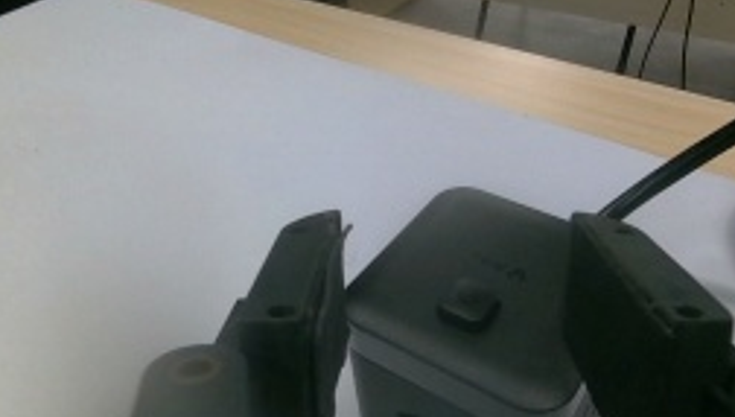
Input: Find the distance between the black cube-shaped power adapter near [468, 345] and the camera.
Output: 14cm.
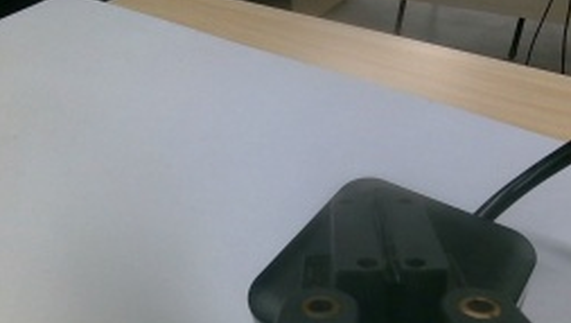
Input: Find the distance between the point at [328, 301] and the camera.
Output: 7cm.
